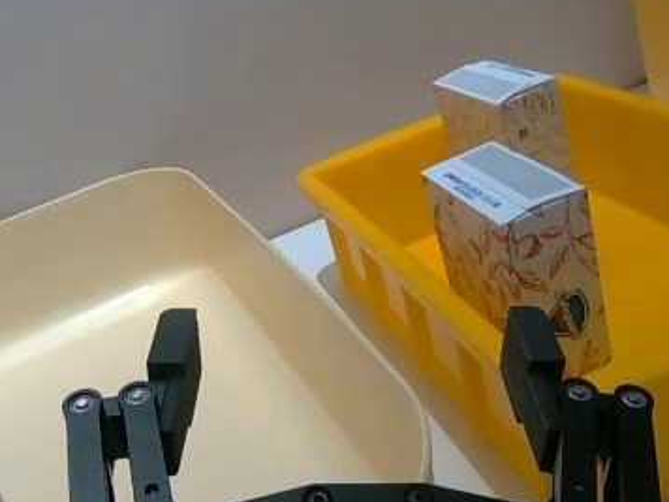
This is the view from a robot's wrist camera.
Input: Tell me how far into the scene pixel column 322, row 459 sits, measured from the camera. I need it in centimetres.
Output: Approximately 31.6 centimetres.
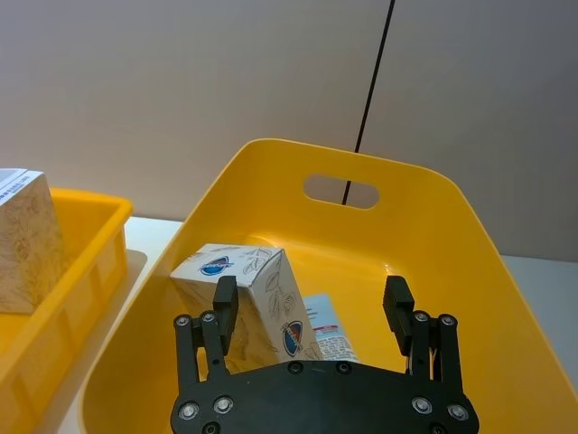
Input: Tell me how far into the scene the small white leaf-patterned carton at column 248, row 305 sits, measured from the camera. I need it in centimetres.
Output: Approximately 17.2 centimetres.
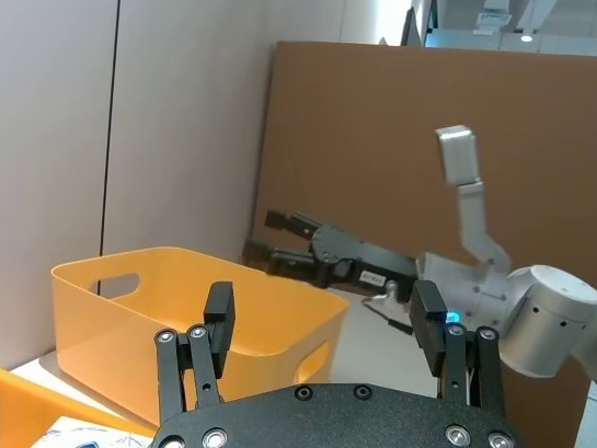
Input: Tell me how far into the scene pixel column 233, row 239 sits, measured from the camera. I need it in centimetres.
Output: Approximately 95.5 centimetres.
